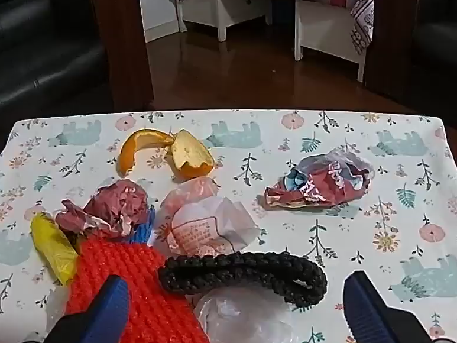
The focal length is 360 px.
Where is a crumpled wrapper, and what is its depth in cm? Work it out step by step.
Location: (320, 183)
Opposite edges: (262, 196), (370, 169)
Size in the image = sqrt((370 - 262)^2 + (196 - 169)^2) = 111 px
True size ≈ 9.5 cm
Depth = focal length * true size / size in the image = 360 * 9.5 / 111 = 30.8 cm
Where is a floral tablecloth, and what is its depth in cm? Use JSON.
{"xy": [447, 256], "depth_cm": 24.5}
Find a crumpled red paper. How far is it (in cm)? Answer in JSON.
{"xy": [113, 209], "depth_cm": 20.0}
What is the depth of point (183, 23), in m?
2.144
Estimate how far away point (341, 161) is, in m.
0.287
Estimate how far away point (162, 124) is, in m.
0.383
